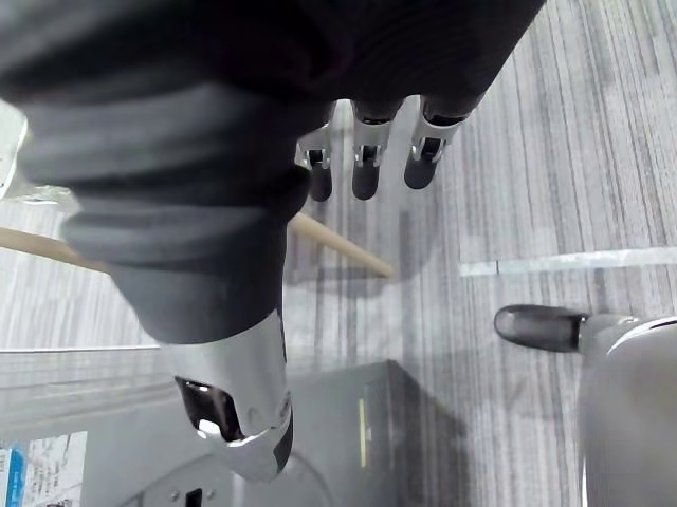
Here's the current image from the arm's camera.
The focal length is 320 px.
<question>Distance of the spot at pixel (609, 430) from the lens? Tell me briefly.</question>
<answer>It's 181 mm away.</answer>
<question>Estimate the real-world distance between the spot at pixel (617, 151) and the spot at pixel (657, 455). Tell me briefly.</question>
<answer>Somewhere around 548 mm.</answer>
<question>How far is the spot at pixel (657, 455) from me, looking through this camera? Tell me briefly.</question>
<answer>The camera is 148 mm from the spot at pixel (657, 455).</answer>
<question>is the spot at pixel (362, 134) closer than 300 mm to the camera
(Y/N)</question>
<answer>Y</answer>
<question>Who is nearer to the camera, the spot at pixel (617, 151) or the spot at pixel (120, 338)? Tell me briefly.</question>
<answer>It's the spot at pixel (617, 151).</answer>
<question>The spot at pixel (480, 352) is less than 1000 mm from camera, true? (Y/N)</question>
<answer>Y</answer>
<question>distance from camera to the spot at pixel (472, 189)? Tell me briefly.</question>
<answer>603 mm.</answer>
